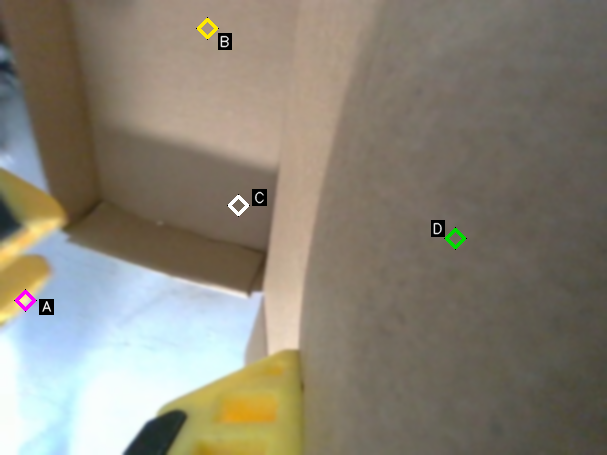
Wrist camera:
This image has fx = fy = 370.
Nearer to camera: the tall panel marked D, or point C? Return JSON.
{"answer": "tall panel marked D"}

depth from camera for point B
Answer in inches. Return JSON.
{"answer_in": 8}

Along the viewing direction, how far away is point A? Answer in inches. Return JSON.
{"answer_in": 9}

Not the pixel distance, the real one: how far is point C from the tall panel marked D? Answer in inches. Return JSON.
{"answer_in": 9}

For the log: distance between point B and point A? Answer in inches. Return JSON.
{"answer_in": 7}

